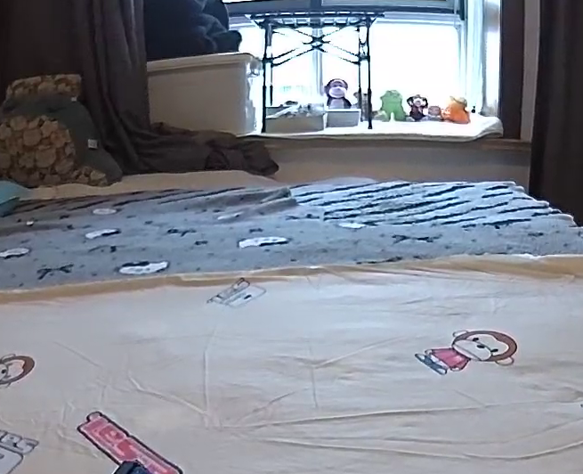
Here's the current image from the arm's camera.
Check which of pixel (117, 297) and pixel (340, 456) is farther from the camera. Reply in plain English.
Pixel (117, 297), it's more distant.
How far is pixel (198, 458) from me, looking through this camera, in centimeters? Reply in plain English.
The camera is 43.7 cm from pixel (198, 458).
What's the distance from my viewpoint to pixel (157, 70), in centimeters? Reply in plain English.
About 194.7 cm.
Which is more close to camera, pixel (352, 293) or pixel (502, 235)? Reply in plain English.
Pixel (352, 293) sits closer.
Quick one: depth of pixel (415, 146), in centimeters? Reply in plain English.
192.7 cm.
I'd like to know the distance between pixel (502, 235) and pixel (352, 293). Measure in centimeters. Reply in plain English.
Approximately 37.0 cm.
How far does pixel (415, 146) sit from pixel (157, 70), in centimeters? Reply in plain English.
Somewhere around 99.0 cm.
